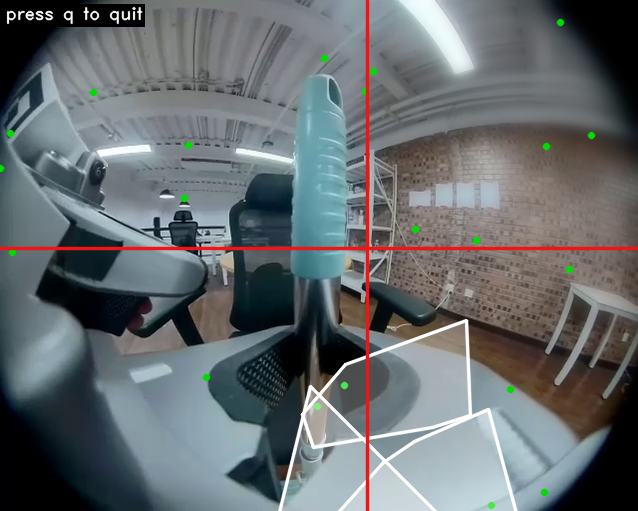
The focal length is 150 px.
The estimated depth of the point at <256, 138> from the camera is 2.83 m.
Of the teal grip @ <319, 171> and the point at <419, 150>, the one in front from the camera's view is the teal grip @ <319, 171>.
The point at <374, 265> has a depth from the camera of 2.26 m.
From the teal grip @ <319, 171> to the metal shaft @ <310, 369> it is 0.12 m.
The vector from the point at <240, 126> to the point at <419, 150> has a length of 3.27 m.
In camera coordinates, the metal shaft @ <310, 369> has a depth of 0.08 m.
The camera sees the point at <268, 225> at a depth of 0.61 m.
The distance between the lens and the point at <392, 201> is 2.10 m.
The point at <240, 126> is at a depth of 2.31 m.
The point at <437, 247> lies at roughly 1.66 m from the camera.
